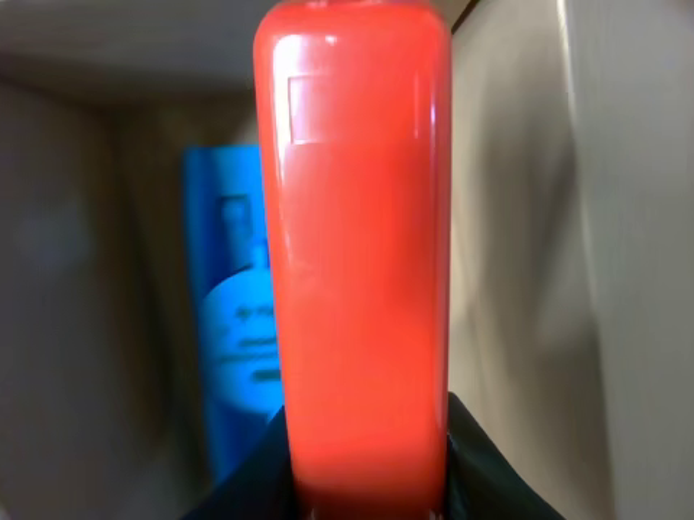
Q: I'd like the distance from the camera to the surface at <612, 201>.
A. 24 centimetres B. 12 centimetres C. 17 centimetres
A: B
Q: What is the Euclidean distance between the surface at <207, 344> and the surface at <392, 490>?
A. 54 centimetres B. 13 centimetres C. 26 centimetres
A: B
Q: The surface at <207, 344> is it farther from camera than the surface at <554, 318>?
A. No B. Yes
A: B
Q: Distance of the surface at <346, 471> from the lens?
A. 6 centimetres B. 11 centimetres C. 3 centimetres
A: A
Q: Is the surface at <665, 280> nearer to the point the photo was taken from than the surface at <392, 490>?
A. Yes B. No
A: B
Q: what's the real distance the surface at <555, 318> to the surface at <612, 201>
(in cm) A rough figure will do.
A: 4 centimetres.
